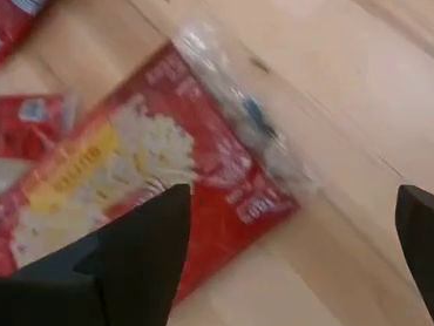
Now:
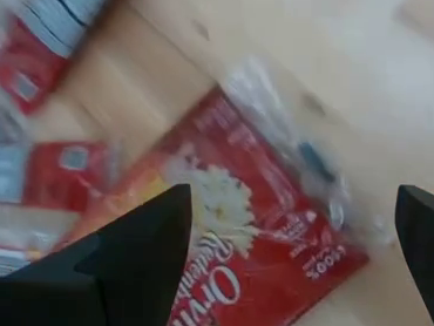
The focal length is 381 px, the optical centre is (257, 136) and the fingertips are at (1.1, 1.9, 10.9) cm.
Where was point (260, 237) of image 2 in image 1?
[199, 182]
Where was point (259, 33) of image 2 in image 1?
out of view
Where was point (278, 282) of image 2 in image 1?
[214, 224]
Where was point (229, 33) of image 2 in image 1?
out of view
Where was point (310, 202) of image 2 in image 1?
[247, 151]
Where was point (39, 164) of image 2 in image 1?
out of view
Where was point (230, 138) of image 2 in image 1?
[178, 90]
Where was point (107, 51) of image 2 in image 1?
[71, 9]
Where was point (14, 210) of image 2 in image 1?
out of view
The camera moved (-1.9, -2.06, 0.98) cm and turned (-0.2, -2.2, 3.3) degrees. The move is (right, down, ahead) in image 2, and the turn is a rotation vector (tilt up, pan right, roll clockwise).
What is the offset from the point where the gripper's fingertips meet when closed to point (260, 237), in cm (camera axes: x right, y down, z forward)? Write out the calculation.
Match in image 1: (199, 182)
Lens distortion: small
Corrected for the turn = (199, 182) rotated by (0.2, 2.2, -3.3) degrees = (217, 183)
Parallax in y = 183 - 237 = -54 px
Pixels from centre = 183 - 136 = 47 px
Depth = (focal length · move down - pixels from centre · move ahead) / parallax = (381 · (-2.06) - 47 · 0.98) / (-54) = (-784.86 - 46.06) / (-54) = -830.92 / (-54) = 15.4 cm
Right of the camera = (x - centre x) · depth / focal length = (260 - 257) · 15.4 / 381 = 0.1 cm
Down from the camera = (y - centre y) · depth / focal length = (237 - 136) · 15.4 / 381 = 4.1 cm
From the fingertips = (right, down, depth) - fingertips = (0.1, 4.1, 15.4) - (1.1, 1.9, 10.9) = (-1.0, 2.2, 4.5) cm
Would the fingertips close on that exact spot? no
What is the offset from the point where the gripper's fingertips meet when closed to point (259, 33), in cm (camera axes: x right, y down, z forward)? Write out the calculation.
Match in image 1: out of view, so can't triangulate
Depth by eye ≈ 17.6 cm
Right of the camera = (x - centre x) · depth / focal length = (259 - 257) · 17.6 / 381 = 0.1 cm
Down from the camera = (y - centre y) · depth / focal length = (33 - 136) · 17.6 / 381 = -4.8 cm
From the fingertips = (right, down, depth) - fingertips = (0.1, -4.8, 17.6) - (1.1, 1.9, 10.9) = (-1.0, -6.7, 6.7) cm
Would the fingertips close on that exact spot? no
